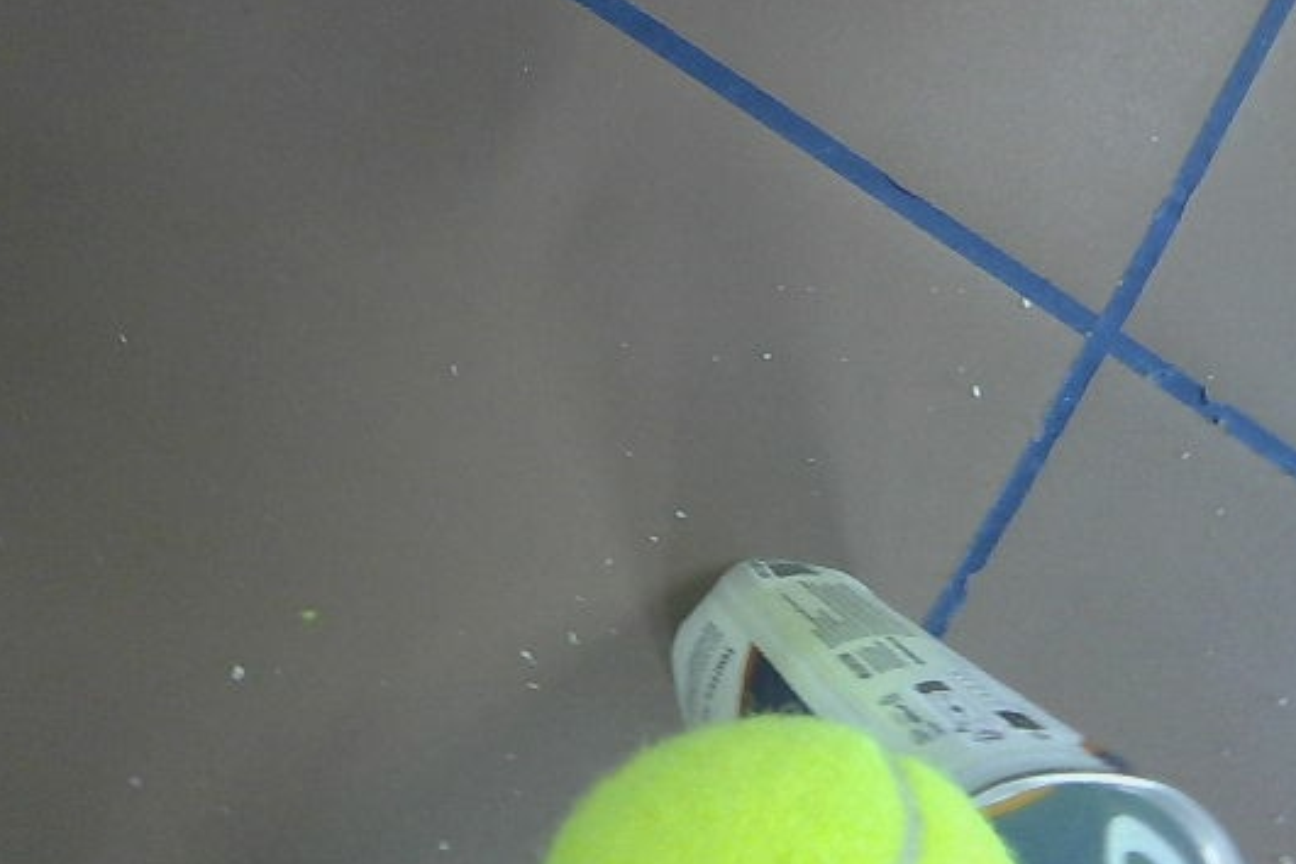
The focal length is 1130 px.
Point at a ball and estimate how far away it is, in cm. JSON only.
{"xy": [760, 818], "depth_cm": 15.8}
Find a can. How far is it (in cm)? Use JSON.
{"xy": [1114, 848], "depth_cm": 20.9}
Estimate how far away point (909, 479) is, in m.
0.41
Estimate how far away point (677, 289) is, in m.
0.39
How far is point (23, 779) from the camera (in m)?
0.36
